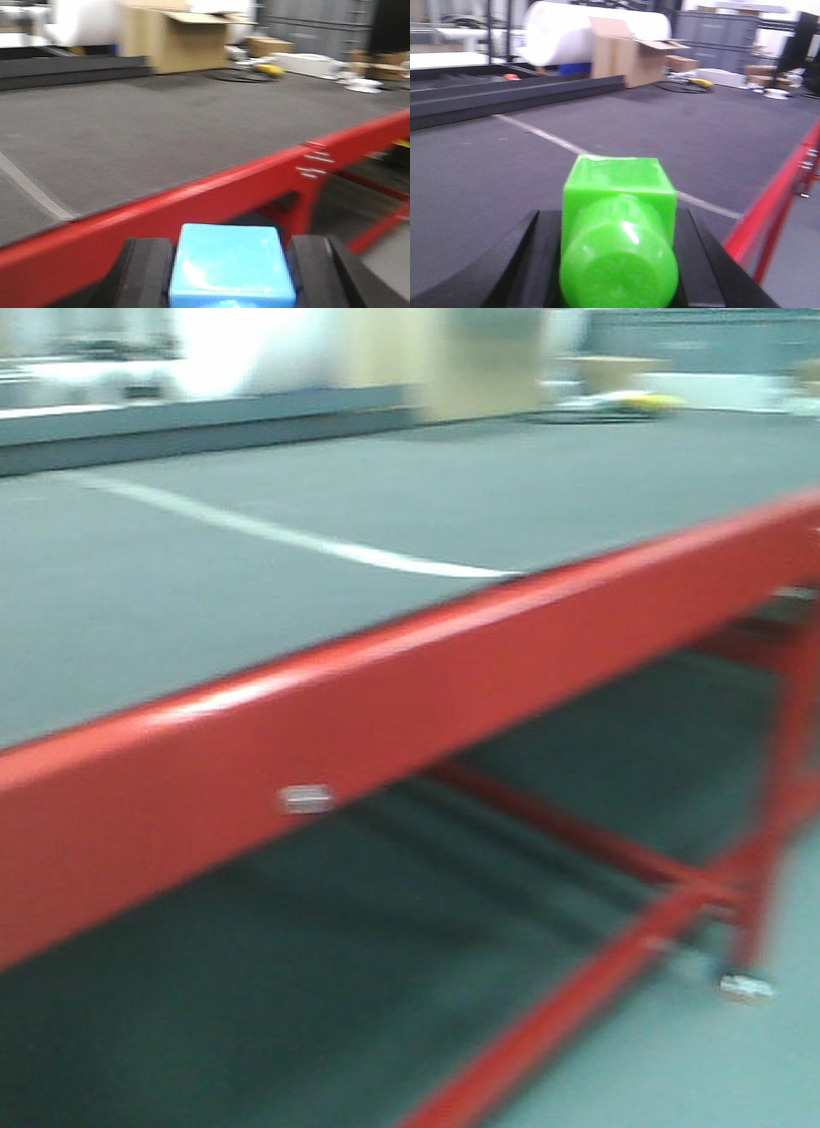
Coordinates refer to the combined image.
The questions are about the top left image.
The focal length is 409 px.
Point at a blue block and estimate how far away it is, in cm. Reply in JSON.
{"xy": [230, 272], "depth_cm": 10.2}
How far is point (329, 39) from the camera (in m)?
2.28
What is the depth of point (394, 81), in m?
1.97
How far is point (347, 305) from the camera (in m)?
0.09
